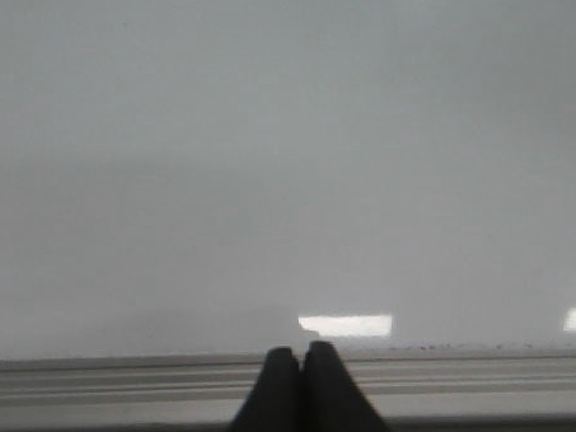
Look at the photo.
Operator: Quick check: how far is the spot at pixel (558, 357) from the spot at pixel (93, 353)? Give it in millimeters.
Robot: around 132mm
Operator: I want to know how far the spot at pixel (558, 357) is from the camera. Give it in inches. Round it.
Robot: around 7in
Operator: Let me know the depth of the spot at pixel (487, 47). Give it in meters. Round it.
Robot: around 0.19m
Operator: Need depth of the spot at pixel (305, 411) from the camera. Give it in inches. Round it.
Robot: around 4in
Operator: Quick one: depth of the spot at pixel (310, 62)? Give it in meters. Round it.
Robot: around 0.19m
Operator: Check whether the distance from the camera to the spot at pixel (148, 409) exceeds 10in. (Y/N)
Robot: N
